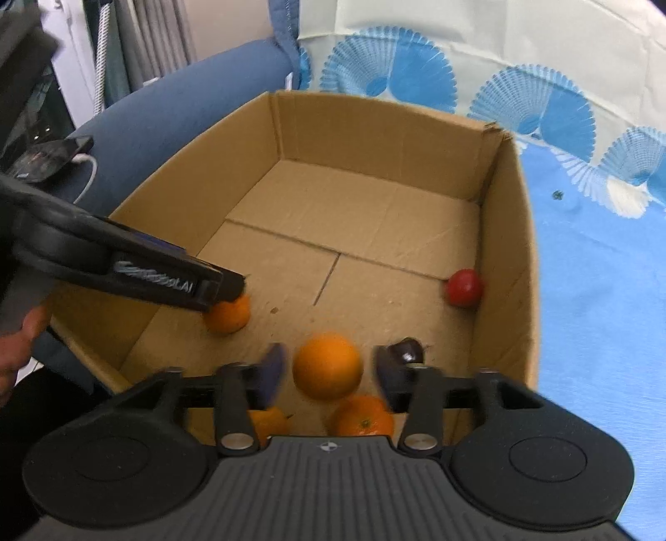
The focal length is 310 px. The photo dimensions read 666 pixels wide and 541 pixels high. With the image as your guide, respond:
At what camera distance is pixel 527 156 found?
0.424m

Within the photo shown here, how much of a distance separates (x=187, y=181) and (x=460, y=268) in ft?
0.891

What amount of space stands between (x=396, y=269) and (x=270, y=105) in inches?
9.99

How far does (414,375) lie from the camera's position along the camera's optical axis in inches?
3.71

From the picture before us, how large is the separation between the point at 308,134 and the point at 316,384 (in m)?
0.326

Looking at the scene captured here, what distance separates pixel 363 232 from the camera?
0.314 meters

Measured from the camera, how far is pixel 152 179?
0.221 meters

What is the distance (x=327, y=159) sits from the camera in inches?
14.90

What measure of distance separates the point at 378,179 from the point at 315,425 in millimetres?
291

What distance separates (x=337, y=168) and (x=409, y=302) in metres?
0.212

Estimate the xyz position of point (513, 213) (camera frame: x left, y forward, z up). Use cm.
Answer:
(-14.1, 20.6, 5.0)

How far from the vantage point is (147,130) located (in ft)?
0.963

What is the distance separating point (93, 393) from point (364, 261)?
302 mm

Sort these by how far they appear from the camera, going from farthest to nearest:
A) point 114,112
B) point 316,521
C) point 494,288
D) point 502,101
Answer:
1. point 502,101
2. point 114,112
3. point 494,288
4. point 316,521

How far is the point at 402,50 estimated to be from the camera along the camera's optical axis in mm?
453

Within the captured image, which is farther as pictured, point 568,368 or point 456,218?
point 456,218

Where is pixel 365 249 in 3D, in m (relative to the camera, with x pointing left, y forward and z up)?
(-0.034, 0.300, 0.028)

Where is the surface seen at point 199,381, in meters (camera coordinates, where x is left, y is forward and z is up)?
(0.040, 0.086, -0.032)

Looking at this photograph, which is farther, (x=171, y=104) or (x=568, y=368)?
(x=171, y=104)

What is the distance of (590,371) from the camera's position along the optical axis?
220 millimetres

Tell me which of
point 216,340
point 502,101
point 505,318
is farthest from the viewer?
point 502,101

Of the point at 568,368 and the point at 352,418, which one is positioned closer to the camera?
the point at 352,418

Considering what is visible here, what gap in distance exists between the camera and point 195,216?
286mm
